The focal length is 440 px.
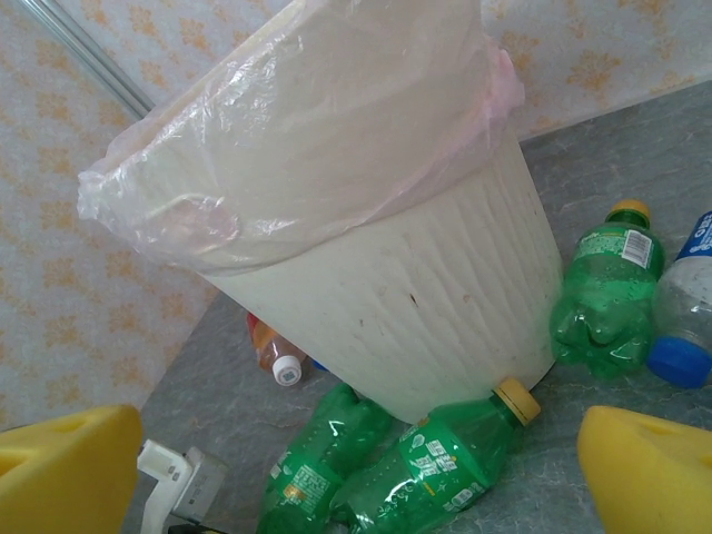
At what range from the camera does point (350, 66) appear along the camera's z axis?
0.172 meters

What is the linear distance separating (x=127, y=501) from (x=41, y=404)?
73.7 cm

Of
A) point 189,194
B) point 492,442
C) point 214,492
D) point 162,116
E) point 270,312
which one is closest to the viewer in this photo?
point 189,194

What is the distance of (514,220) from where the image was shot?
269mm

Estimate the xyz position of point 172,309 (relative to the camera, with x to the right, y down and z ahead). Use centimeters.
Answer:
(-36.1, 8.9, 83.3)

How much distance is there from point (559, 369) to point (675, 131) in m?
0.283

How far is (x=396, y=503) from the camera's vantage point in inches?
11.09

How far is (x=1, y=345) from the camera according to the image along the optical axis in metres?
0.632

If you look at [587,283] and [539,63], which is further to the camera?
[539,63]

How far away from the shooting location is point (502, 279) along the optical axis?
0.895ft

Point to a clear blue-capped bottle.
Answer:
(685,323)

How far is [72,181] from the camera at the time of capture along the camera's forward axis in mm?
734

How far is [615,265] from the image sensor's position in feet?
0.991

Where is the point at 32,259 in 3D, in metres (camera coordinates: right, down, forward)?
(-0.514, -0.006, 0.675)

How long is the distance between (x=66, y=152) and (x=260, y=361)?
1.770 feet

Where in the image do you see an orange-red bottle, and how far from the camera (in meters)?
[273, 350], 0.494 meters

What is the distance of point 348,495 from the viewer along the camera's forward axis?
301mm

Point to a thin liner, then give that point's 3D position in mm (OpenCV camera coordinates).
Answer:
[288, 122], at (-29, -56, 173)

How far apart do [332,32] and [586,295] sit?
24.0 cm

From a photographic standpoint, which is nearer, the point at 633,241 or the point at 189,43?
the point at 633,241
